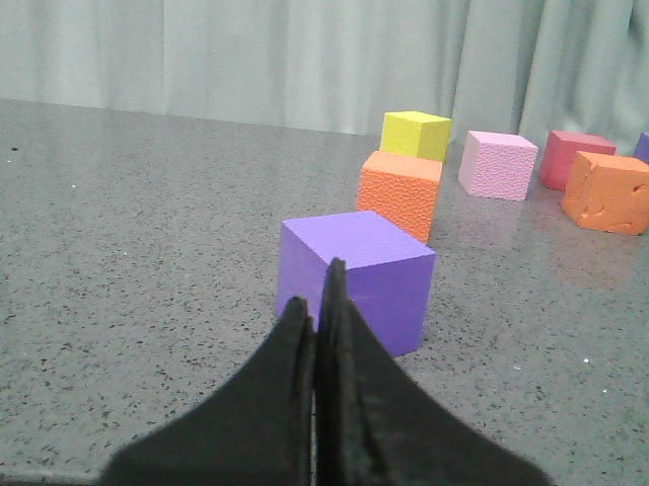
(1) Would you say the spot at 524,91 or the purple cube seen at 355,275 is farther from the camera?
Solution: The spot at 524,91
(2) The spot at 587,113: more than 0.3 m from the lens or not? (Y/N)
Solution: Y
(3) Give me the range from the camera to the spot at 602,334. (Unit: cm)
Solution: Around 30.6 cm
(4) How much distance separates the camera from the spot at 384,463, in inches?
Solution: Around 2.3 in
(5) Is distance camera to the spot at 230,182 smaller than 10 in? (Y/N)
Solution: N
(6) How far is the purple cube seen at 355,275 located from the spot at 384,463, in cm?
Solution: Around 17.1 cm
